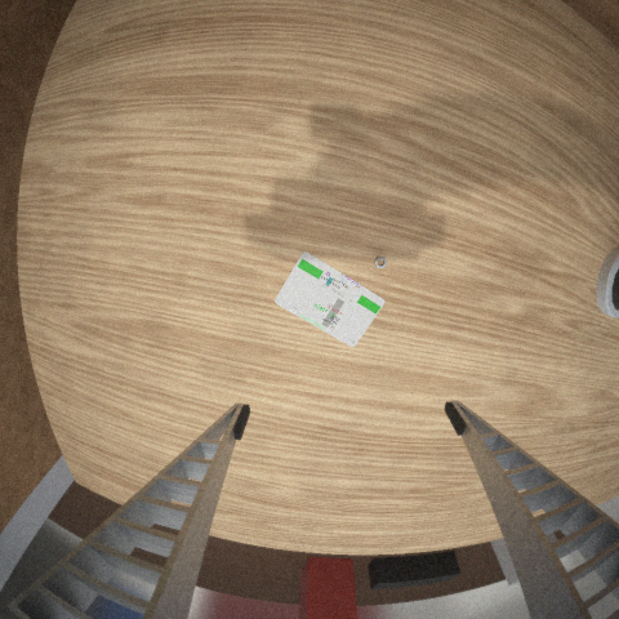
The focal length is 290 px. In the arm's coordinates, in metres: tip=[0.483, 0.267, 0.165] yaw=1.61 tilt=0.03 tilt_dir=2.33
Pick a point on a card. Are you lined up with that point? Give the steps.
Card: at (329, 299)
Spot straight below the gripper: (332, 299)
Offset right in the image ≈ -0.003 m
Offset up in the image ≈ 0.000 m
Image right, in the arm's axes = (cos(yaw), sin(yaw)) = (cos(1.61), sin(1.61)) = (-0.039, 0.999)
Image up, in the arm's axes = (-sin(yaw), cos(yaw)) = (-0.999, -0.039)
Move = offset right · image right + offset up · image up = -0.003 · (-0.039, 0.999) + 0.000 · (-0.999, -0.039) = (0.000, -0.003) m
Goal = tip + move = (0.483, 0.267) + (0.000, -0.003) = (0.483, 0.264) m
Distance to move = √(0.000² + (-0.003)²) = 0.003 m
Lined up (within 0.02 m)? 0.003 < 0.02, so yes
